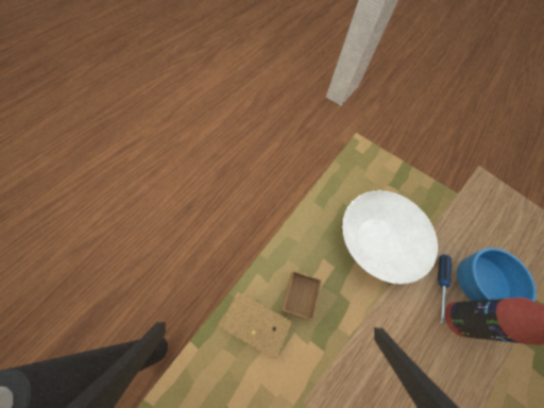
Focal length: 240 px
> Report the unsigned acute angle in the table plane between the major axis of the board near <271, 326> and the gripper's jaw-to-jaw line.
~25 degrees
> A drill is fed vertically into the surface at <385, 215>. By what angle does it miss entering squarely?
~34 degrees
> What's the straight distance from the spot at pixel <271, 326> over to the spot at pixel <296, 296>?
~6.8 cm
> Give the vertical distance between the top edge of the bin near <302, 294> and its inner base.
~2.6 cm
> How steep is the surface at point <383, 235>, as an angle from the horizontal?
~0 degrees
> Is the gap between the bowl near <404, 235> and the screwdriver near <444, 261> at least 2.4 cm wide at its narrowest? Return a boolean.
True
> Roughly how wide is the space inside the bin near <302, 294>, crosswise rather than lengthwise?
~5.0 cm
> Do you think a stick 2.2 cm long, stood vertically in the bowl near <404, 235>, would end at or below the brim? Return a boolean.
True
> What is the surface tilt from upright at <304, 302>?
~90 degrees
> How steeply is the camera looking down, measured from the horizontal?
~65 degrees
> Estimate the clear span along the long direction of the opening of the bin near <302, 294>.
~6.5 cm
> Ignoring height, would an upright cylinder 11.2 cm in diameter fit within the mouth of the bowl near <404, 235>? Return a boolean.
True
